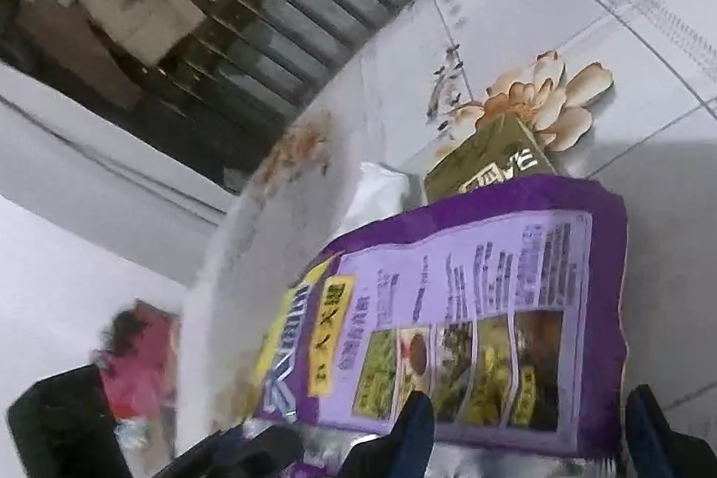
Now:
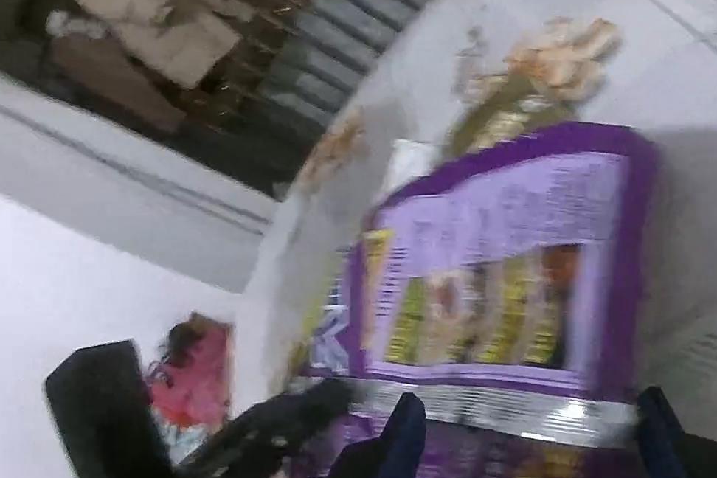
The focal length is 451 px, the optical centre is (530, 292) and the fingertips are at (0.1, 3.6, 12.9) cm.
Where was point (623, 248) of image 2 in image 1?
[605, 319]
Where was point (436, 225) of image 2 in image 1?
[404, 278]
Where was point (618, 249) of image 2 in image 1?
[599, 320]
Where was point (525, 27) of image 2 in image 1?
[509, 54]
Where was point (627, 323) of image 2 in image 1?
[609, 393]
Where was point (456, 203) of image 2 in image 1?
[427, 257]
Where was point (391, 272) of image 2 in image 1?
[354, 323]
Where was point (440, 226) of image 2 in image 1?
[408, 279]
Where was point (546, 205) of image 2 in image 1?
[523, 268]
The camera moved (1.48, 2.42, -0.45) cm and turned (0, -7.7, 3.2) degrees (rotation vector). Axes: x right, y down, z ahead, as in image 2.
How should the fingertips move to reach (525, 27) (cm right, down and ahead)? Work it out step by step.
Match in image 1: (509, 54)
Lens distortion: too large to triangulate
Depth ≈ 25.3 cm
Right of the camera ≈ -0.3 cm
Down from the camera ≈ -16.9 cm
From the fingertips = (right, down, depth) - fingertips = (-0.3, -16.9, 25.3) - (0.1, 3.6, 12.9) = (-0.4, -20.5, 12.4) cm
Between the fingers? no
